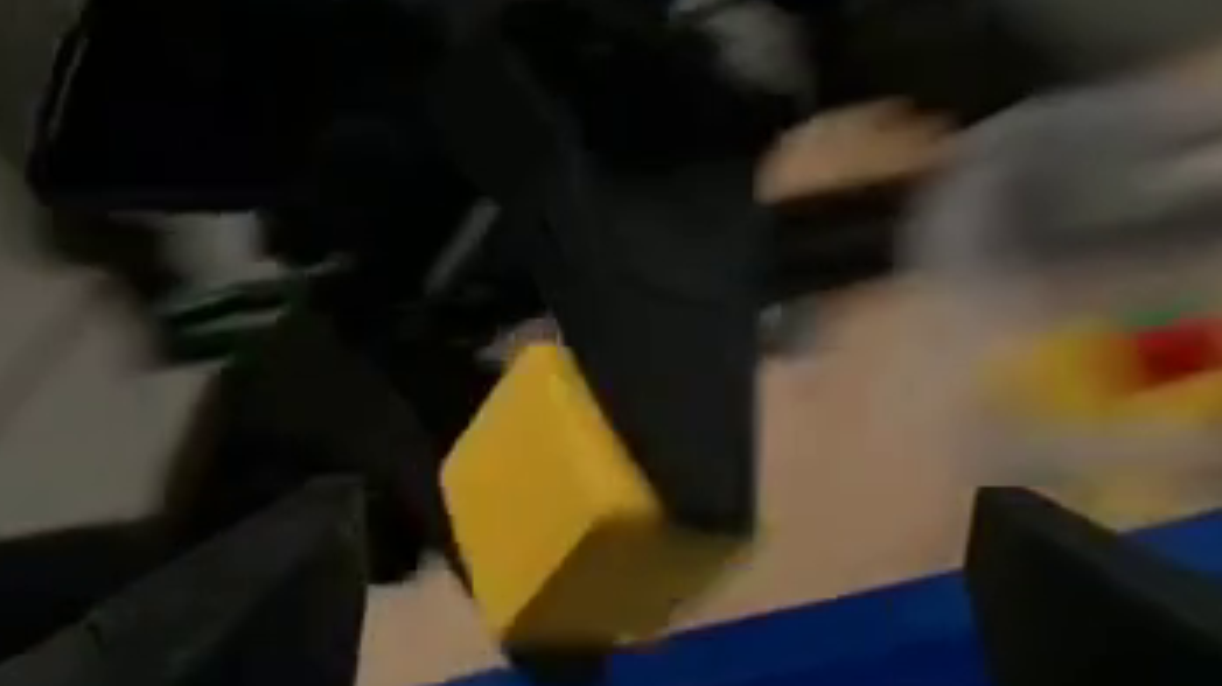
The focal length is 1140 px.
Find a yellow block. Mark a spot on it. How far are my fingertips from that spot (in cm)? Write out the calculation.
Where the fingertips would meet: pixel (675, 529), depth ≈ 10.9 cm
Yellow block: pixel (582, 565), depth ≈ 14.5 cm
Ahead = object depth − fingertip depth = 14.5 − 10.9 = 3.6 cm
Right of the fingertips ≈ -0.8 cm
Down from the fingertips ≈ 1.1 cm
Straight-line distance = √(ahead² + right² + down²) = √(3.6² + (-0.8)² + 1.1²) = 3.8 cm
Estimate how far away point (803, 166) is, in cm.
76.4
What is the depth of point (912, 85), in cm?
57.9
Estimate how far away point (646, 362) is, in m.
0.148
